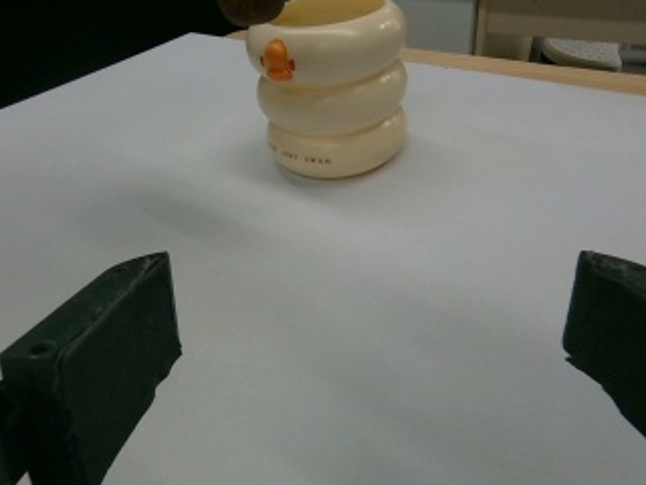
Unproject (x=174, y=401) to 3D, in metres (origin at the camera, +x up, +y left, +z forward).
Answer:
(-0.069, 0.064, 0.191)

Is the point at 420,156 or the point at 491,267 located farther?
the point at 420,156

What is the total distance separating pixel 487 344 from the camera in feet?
0.633

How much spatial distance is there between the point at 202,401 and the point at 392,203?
0.530 feet

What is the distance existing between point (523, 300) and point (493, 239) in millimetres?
45

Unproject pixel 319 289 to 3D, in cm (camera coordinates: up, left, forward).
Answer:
(-2.5, 0.1, 23.0)

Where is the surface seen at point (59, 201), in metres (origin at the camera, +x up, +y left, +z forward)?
(0.031, 0.196, 0.330)

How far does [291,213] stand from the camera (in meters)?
0.284

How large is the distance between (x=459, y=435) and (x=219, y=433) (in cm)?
9.4

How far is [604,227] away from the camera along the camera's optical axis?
0.781ft

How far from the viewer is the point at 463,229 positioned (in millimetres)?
252

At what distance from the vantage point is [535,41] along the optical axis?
1.762m

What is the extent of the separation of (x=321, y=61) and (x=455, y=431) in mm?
199

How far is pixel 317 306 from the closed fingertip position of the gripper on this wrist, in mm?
114

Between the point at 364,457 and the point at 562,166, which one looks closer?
the point at 364,457

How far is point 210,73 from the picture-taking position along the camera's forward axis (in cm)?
50.6

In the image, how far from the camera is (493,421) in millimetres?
167

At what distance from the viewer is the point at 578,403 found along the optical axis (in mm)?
168

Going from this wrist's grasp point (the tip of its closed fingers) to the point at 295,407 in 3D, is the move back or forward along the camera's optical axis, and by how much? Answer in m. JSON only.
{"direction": "forward", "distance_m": 0.070}

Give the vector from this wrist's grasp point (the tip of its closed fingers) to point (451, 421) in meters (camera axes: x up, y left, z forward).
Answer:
(-0.063, -0.039, 0.057)

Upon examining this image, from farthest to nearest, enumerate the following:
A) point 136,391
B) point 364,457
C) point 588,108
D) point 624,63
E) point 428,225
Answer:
point 624,63, point 588,108, point 428,225, point 364,457, point 136,391

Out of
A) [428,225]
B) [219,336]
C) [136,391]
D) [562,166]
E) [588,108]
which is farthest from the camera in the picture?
[588,108]

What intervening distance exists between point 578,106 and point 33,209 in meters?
0.428

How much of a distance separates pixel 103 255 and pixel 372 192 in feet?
0.572

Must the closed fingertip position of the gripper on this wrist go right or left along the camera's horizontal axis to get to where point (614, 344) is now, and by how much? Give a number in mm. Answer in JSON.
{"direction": "right", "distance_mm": 43}

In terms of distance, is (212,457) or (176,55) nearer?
(212,457)

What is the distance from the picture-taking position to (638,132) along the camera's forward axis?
30.6cm
